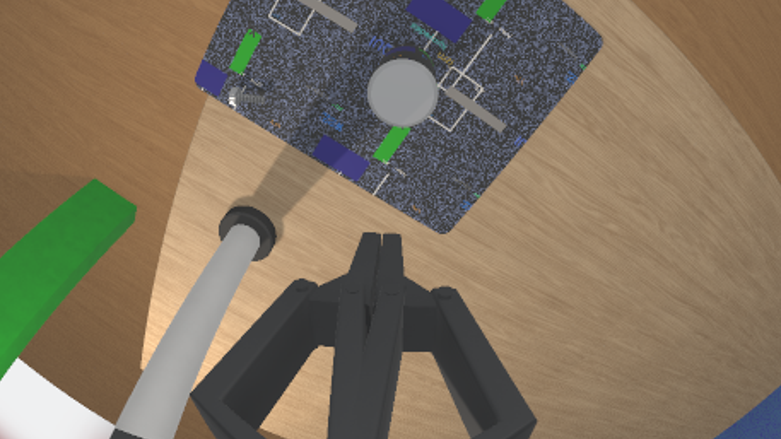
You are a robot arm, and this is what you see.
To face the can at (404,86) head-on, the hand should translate 0.0 in right and 0.4 in up.
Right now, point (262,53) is 16.1 in from the gripper tips.
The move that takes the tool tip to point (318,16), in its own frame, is 4.2 in left, 2.9 in up and 14.3 in forward.
